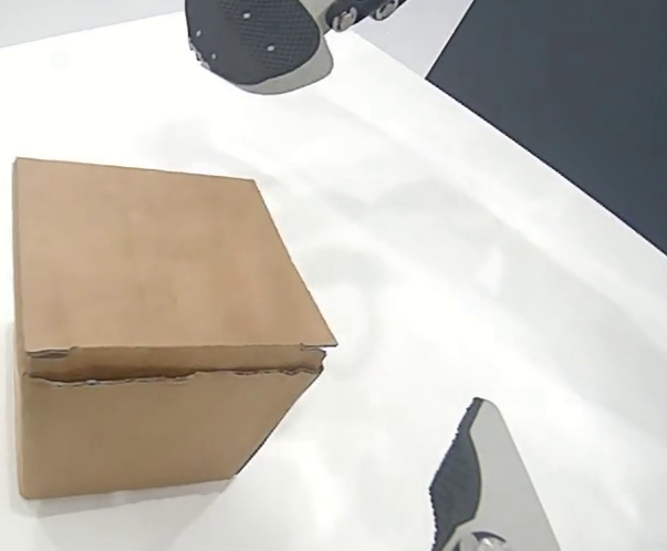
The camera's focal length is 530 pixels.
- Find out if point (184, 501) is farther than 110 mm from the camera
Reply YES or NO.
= YES
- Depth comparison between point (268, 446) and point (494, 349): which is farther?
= point (494, 349)
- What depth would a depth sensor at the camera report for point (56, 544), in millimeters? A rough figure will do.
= 154
